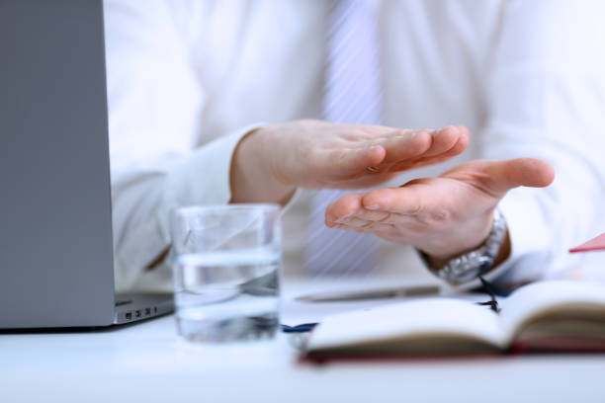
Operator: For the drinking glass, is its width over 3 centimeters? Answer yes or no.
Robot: yes
